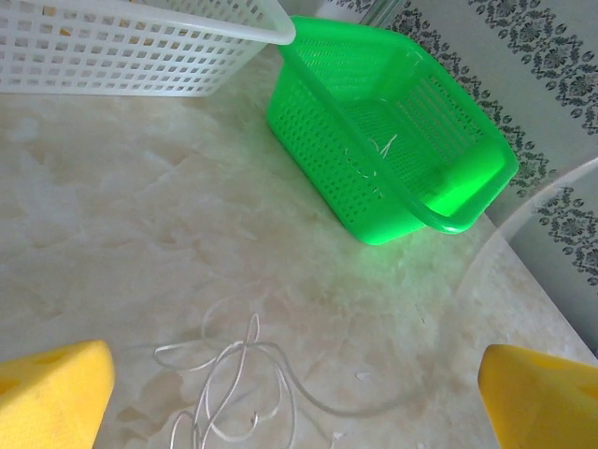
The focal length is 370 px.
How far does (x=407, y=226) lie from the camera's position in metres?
0.332

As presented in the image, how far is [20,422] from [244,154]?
1.037 ft

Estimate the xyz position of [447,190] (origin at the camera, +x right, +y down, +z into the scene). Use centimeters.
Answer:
(23.5, -5.7, 55.9)

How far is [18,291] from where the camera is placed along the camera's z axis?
200mm

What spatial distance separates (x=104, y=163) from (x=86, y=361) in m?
0.224

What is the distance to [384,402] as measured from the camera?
293mm

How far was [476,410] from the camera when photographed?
0.346m

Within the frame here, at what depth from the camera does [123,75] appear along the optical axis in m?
0.281

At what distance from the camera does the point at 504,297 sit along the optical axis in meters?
0.493

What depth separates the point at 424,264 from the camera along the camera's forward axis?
0.431 m

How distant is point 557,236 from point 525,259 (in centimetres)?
6.5

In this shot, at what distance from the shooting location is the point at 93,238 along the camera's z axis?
0.783ft

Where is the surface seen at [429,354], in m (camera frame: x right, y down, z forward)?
(0.131, 0.122, 0.352)

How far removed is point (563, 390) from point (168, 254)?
0.239 metres

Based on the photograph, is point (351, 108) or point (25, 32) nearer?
point (25, 32)

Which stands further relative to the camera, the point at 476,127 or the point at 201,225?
the point at 476,127

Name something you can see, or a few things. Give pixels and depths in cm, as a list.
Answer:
- beige marbled tabletop (112, 206): 25.8 cm
- green basket (318, 140): 34.8 cm

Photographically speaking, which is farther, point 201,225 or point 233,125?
point 233,125
